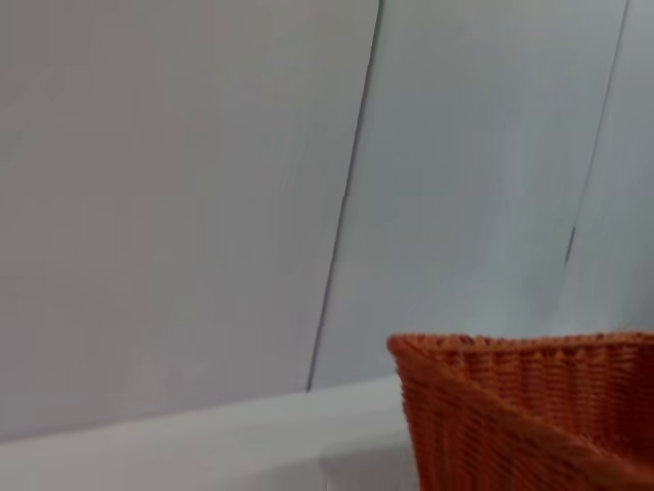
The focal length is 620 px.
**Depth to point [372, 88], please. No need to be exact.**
I'd say 46 centimetres.

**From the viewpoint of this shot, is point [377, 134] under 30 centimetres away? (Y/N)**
N.

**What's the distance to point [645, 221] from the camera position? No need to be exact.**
Roughly 84 centimetres.

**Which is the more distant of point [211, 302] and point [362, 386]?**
Point [362, 386] is the more distant one.

